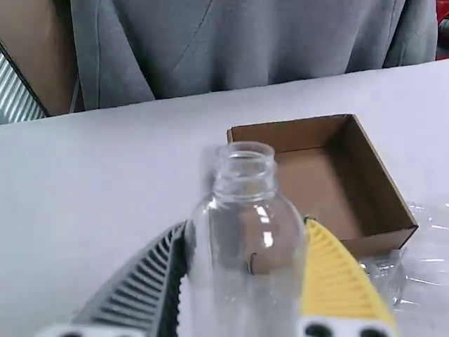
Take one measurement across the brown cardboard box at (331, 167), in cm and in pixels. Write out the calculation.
Actual span ≈ 16.8 cm
Edges: (284, 121), (406, 241)
Span in pixels = √((406 - 284)² + (241 - 121)²) = 171 px
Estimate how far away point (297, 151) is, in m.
0.394
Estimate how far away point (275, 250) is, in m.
0.101
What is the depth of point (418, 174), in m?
0.370
